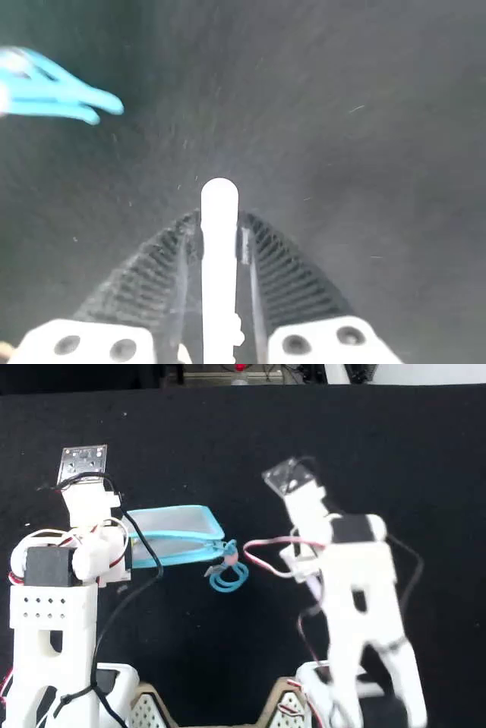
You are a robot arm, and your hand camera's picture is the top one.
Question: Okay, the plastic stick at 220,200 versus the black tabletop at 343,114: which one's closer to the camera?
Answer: plastic stick

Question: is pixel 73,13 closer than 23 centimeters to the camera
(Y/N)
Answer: Y.

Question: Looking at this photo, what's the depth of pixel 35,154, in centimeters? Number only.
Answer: 18.0

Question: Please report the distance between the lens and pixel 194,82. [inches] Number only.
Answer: 6.8

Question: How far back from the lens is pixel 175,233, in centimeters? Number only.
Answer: 11.3

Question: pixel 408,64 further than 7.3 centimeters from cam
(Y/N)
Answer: Y.

